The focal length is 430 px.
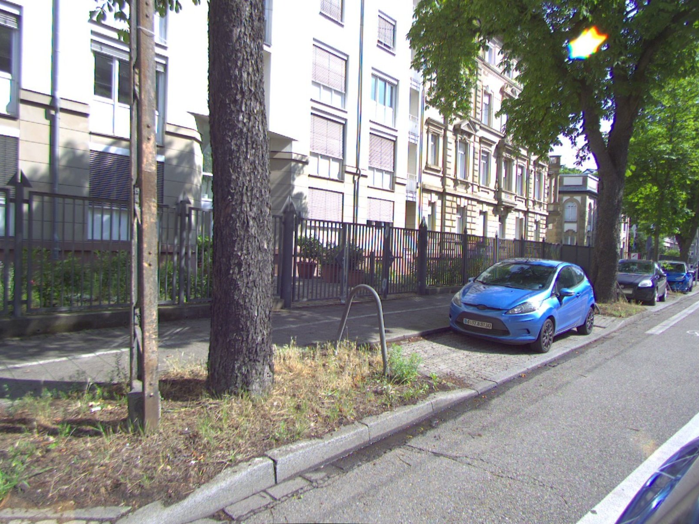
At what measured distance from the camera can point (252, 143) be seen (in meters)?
3.73

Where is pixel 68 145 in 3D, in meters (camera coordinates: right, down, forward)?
(-7.58, -3.02, 11.19)

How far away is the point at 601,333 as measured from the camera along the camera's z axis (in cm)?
927

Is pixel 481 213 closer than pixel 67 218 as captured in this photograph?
No

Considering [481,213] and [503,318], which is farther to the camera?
[481,213]

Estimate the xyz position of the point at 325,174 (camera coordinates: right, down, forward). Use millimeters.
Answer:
(-1066, -3646, 18579)

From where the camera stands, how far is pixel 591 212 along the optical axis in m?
47.1

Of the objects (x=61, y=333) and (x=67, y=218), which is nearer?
(x=61, y=333)

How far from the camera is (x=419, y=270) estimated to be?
13.4 meters

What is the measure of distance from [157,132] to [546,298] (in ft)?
21.4

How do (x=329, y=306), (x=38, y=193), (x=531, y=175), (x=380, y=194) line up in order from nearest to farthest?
(x=38, y=193) < (x=329, y=306) < (x=380, y=194) < (x=531, y=175)

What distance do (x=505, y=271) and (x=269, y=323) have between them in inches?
209

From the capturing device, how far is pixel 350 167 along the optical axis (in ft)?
63.4

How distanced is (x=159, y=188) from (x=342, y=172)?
1663cm

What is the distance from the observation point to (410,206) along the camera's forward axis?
23.7 metres

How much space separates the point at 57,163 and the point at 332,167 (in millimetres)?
10679

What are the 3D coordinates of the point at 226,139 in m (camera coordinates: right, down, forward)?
(-1.06, -1.02, 3.66)

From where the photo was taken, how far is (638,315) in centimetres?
1154

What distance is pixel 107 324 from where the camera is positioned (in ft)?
21.8

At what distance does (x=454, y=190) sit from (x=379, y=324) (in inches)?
752

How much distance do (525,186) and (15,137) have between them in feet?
106

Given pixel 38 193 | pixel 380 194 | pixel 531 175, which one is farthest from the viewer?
pixel 531 175

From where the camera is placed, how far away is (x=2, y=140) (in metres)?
10.2
